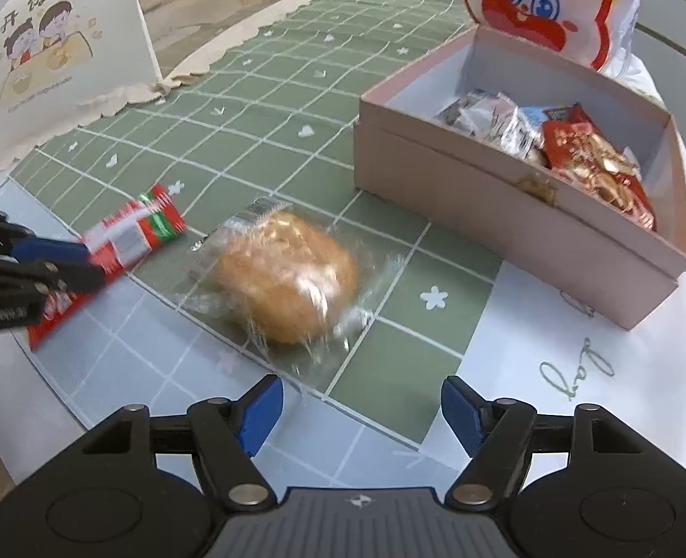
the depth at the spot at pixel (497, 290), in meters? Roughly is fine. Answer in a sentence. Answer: The spot at pixel (497, 290) has a depth from the camera of 0.20 m.
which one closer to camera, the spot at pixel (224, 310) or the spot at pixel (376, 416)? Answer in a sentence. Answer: In the depth comparison of the spot at pixel (224, 310) and the spot at pixel (376, 416), the closer one is the spot at pixel (376, 416).
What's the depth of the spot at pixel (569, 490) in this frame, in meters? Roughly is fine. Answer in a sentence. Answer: In this image, the depth of the spot at pixel (569, 490) is roughly 0.05 m.
